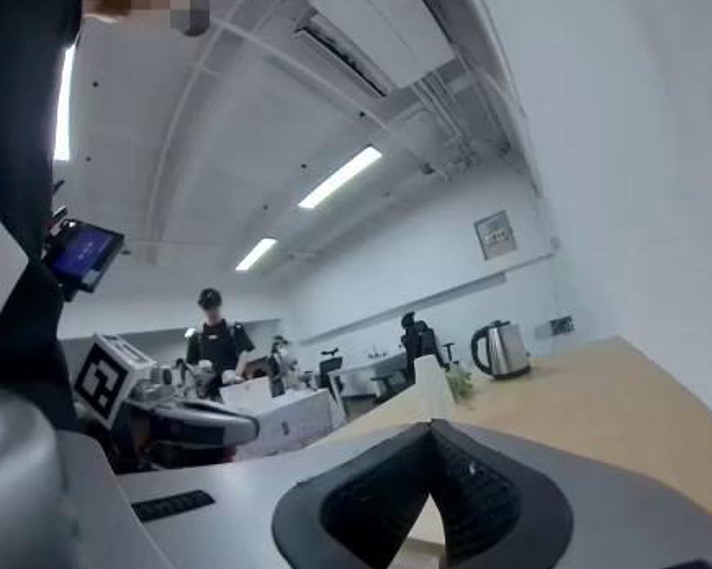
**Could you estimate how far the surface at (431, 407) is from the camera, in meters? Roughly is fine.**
0.4

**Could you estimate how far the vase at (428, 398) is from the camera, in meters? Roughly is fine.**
0.5

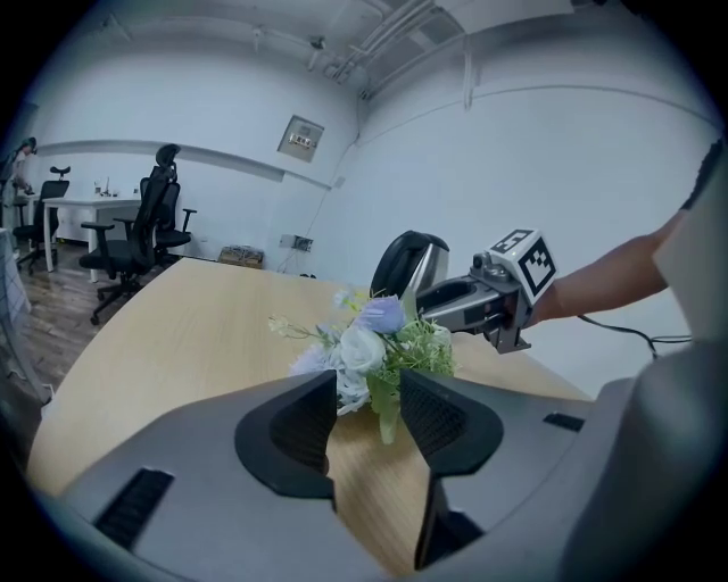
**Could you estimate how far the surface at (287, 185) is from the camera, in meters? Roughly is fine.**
1.8

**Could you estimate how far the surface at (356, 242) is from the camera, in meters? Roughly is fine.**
1.5

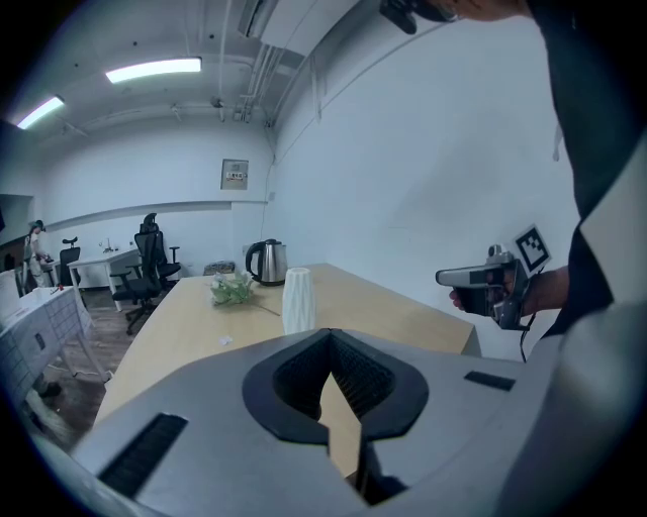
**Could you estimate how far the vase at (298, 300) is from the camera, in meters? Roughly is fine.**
0.3

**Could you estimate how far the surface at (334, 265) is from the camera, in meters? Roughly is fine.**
1.1

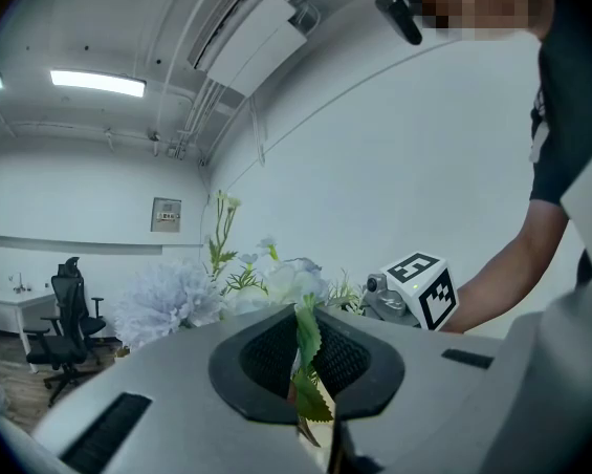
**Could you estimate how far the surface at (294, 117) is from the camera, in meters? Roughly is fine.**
1.1

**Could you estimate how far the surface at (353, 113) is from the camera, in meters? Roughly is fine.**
0.8

